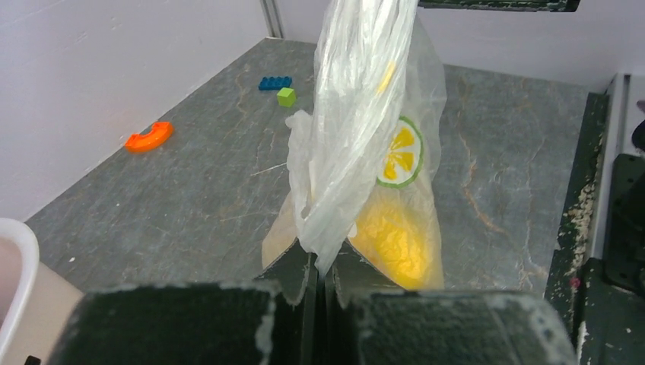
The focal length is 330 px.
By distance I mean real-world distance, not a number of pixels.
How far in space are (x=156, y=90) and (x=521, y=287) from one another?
2.256ft

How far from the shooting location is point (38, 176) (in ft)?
1.720

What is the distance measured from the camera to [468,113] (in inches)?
21.15

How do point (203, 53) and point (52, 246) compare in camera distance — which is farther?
point (203, 53)

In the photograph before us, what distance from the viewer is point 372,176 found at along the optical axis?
10.6cm

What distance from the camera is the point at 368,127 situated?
103 mm

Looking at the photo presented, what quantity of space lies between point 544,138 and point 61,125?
0.755 metres

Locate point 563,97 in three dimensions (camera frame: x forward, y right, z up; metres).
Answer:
(0.529, 0.381, 0.140)

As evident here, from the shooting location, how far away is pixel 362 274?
84mm

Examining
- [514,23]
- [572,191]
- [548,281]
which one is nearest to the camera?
[548,281]

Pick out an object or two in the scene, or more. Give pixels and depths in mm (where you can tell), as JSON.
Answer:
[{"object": "bag", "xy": [357, 114], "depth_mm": 104}, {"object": "yellow fruit", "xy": [395, 239]}]

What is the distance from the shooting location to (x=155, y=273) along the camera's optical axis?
42.5cm

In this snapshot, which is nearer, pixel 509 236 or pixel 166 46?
pixel 509 236

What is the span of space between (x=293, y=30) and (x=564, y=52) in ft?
1.934

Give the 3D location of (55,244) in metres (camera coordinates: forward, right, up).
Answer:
(0.484, -0.404, -0.090)

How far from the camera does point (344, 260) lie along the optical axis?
0.309ft

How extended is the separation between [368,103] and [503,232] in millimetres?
359

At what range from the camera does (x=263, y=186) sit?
49.8 centimetres
